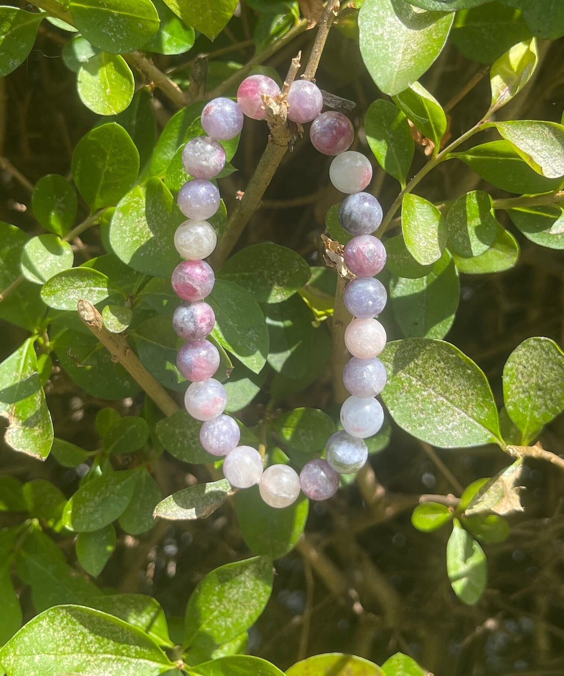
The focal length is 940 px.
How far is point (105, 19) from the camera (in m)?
0.174
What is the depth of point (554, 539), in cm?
23.5
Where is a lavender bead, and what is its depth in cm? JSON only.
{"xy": [256, 95], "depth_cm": 17.0}
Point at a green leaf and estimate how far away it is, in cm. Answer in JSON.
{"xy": [439, 393], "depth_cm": 18.2}
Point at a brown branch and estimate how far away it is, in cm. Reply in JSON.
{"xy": [126, 357], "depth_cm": 18.1}
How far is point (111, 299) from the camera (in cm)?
18.0
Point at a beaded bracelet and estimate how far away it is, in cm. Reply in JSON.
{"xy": [354, 298], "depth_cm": 17.6}
